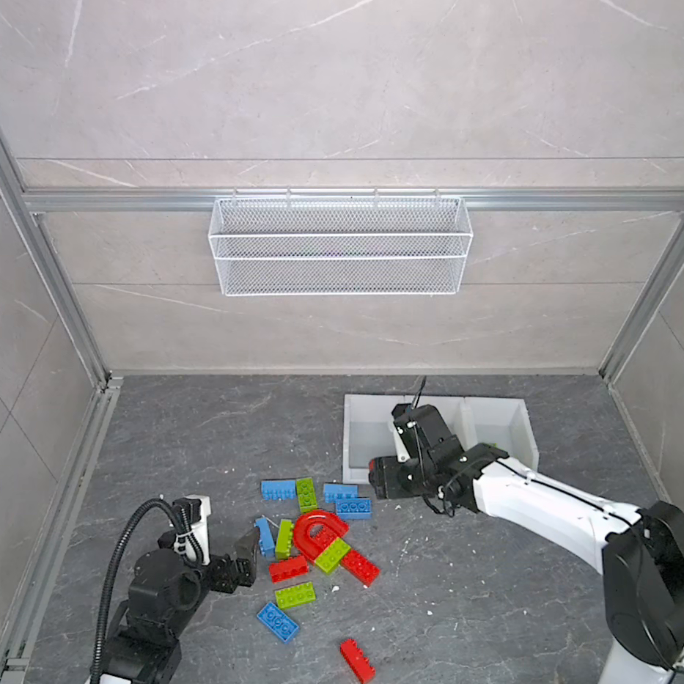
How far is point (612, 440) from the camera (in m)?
1.12
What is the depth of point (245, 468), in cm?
106.8
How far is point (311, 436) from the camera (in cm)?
112.1
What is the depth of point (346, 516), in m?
0.99
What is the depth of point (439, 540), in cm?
96.8
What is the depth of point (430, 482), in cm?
71.1
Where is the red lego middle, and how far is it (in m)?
(365, 570), 0.915 m
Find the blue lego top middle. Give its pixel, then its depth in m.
(331, 492), 0.996 m
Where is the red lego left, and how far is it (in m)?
(292, 566), 0.919 m
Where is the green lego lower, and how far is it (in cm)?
(307, 590), 89.9 cm
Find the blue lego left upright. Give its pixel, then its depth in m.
(267, 544), 0.932 m
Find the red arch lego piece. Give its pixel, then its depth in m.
(314, 532), 0.973 m
